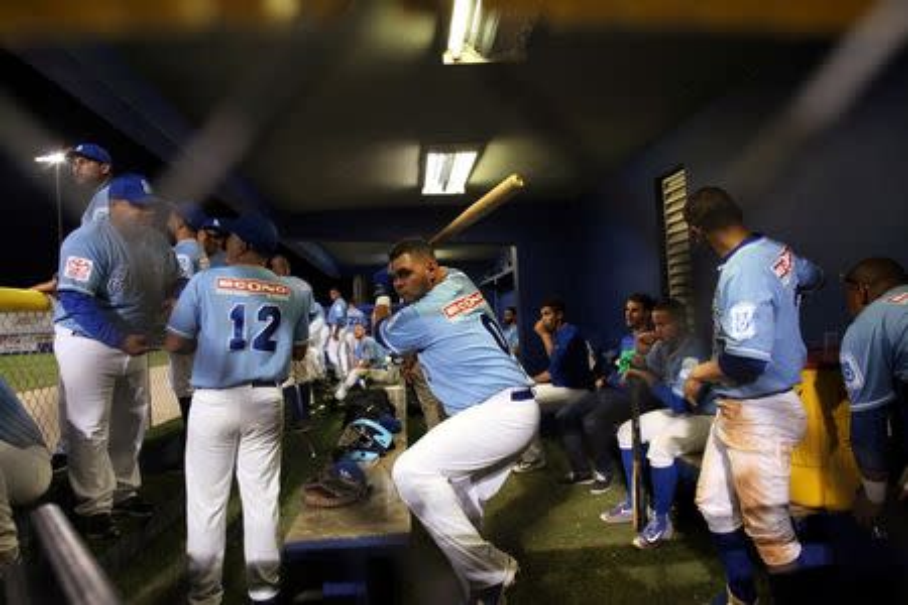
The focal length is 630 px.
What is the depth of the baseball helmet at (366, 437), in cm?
323.0
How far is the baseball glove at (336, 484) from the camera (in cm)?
243.4
